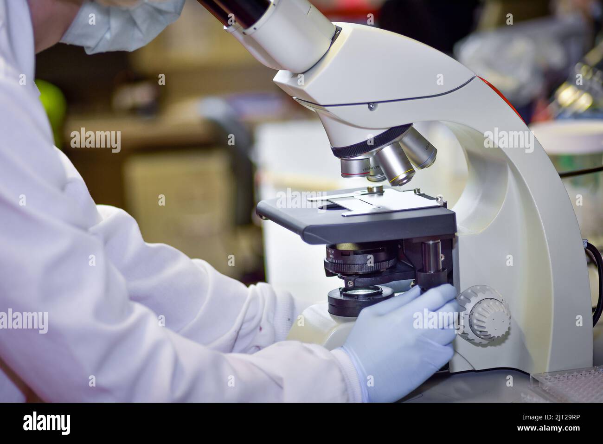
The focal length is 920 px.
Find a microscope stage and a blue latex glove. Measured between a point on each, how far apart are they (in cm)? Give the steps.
Microscope stage: pixel (361, 215), depth: about 90.5 cm
Blue latex glove: pixel (401, 343), depth: about 87.2 cm
Difference across the image: about 12.7 cm
Depth difference = 90.5 - 87.2 = 3.3 cm
Straight-line distance = sqrt(difference across the image^2 + depth difference^2) = sqrt(12.7^2 + 3.3^2) = 13.1 cm
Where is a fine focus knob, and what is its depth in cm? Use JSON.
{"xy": [484, 315], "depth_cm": 88.3}
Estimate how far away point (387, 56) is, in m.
0.850
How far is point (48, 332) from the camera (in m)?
0.762
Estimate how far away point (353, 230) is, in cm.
86.4
